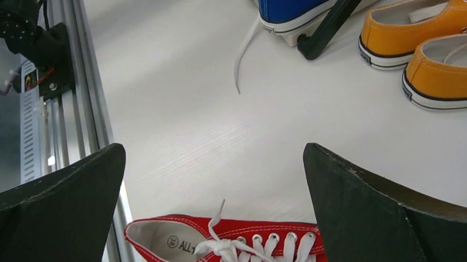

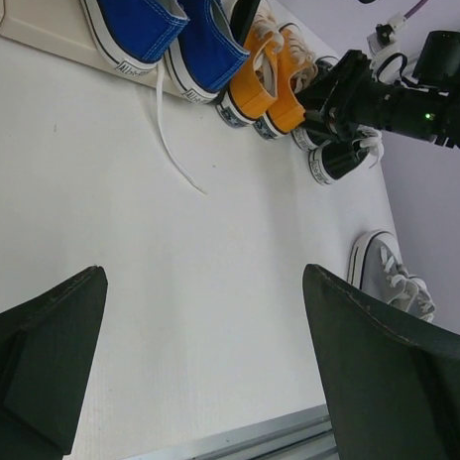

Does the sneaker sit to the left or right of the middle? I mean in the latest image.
left
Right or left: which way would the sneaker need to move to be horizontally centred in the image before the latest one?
left
